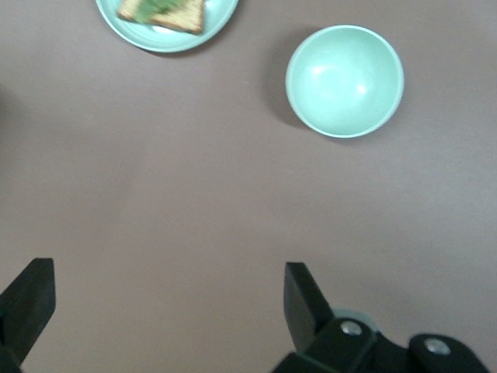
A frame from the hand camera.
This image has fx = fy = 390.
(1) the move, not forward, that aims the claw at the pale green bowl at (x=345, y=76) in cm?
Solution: 20.6 cm right and 10.9 cm up should do it.
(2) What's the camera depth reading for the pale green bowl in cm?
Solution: I'd say 50.9 cm.
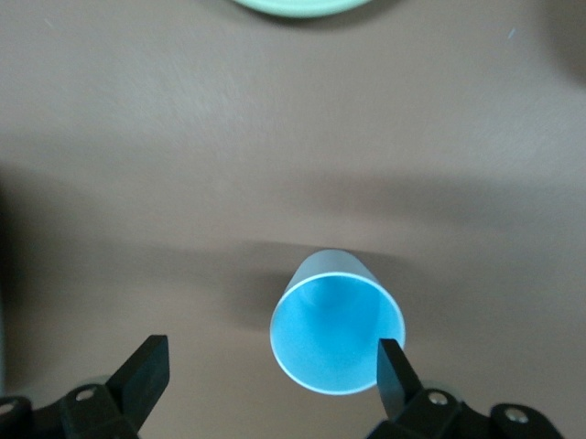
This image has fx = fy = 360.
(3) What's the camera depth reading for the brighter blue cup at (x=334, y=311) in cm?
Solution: I'd say 28.7 cm.
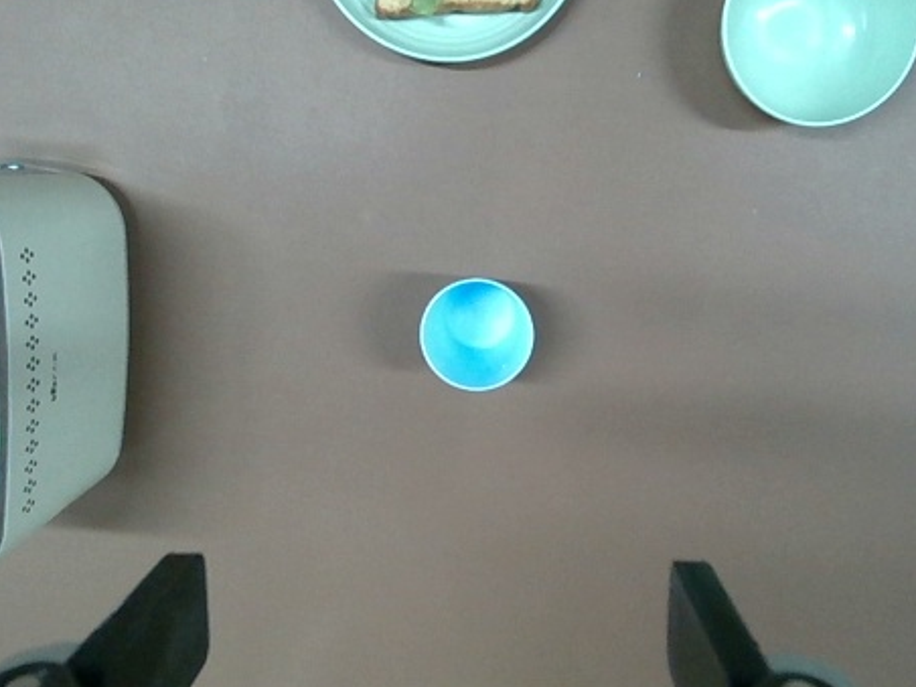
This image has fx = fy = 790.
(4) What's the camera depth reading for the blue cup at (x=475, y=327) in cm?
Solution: I'd say 60.4 cm.
